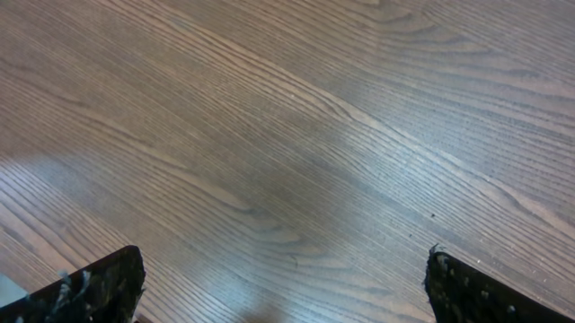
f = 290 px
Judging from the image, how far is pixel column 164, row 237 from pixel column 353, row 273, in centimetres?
Estimated: 23.3 centimetres.
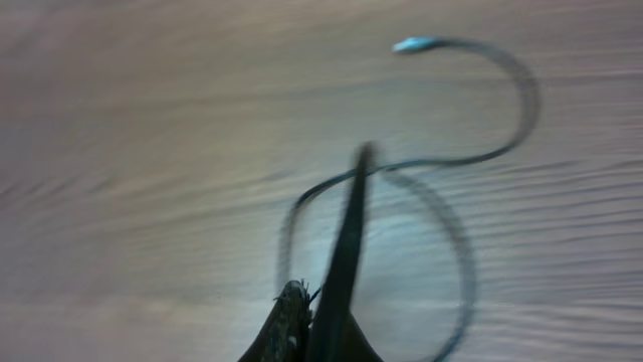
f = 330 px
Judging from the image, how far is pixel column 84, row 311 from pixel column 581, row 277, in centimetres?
Estimated: 43.7 centimetres.
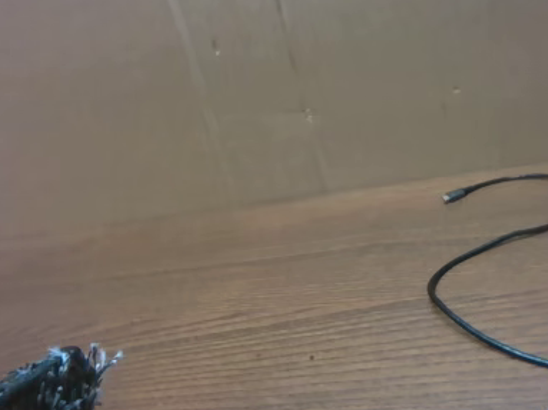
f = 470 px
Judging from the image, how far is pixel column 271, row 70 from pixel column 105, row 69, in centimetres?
Estimated: 24.3 centimetres.
